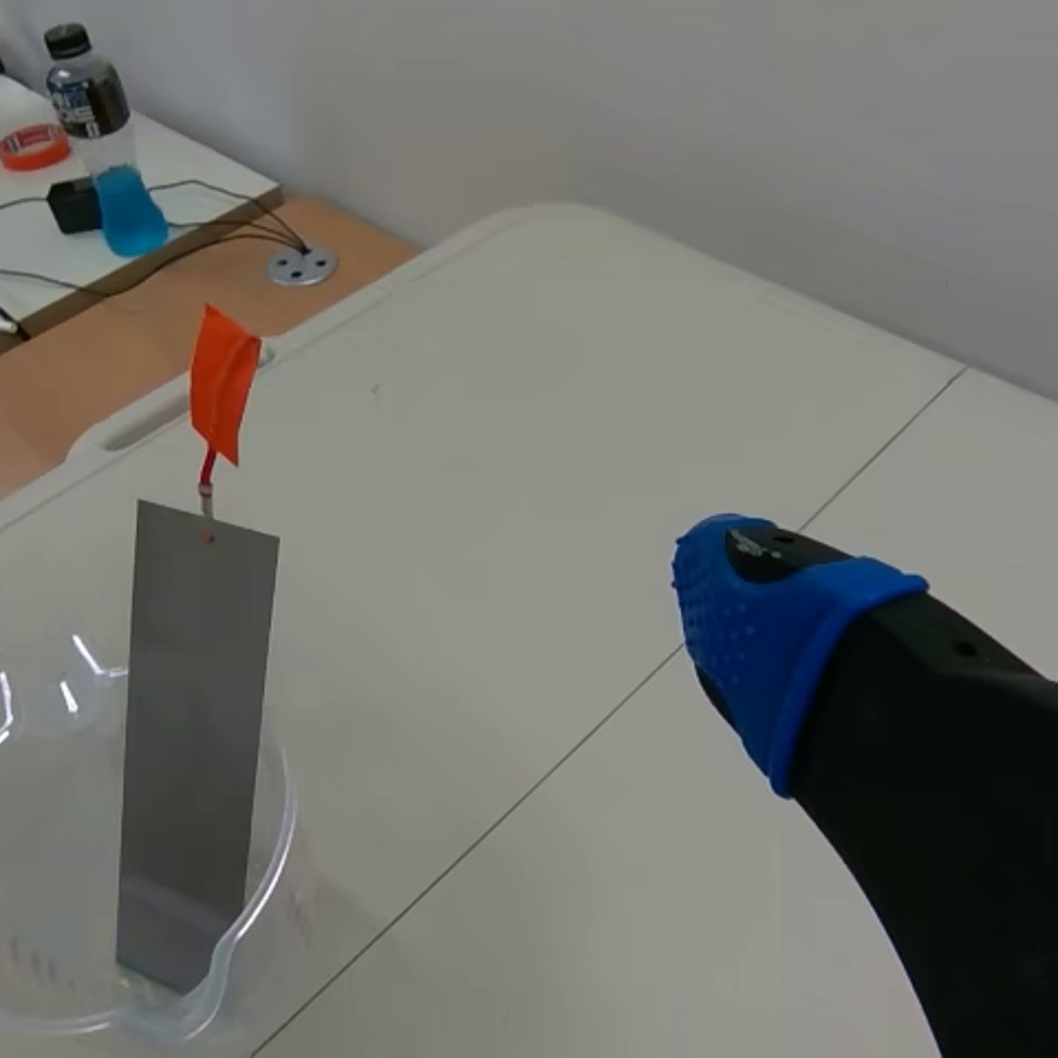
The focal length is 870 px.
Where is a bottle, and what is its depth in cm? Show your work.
Position in the image: (87, 89)
Endpoints: (77, 148), (133, 129)
Span in pixels = √((133 − 77)² + (148 − 129)²) = 59 px
Physical span ≈ 6.0 cm
Distance = focal length × physical span ÷ span in pixels = 870 × 6.0 ÷ 59 = 88.5 cm
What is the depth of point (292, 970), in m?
0.269
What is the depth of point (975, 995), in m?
0.070
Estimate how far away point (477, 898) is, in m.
0.278
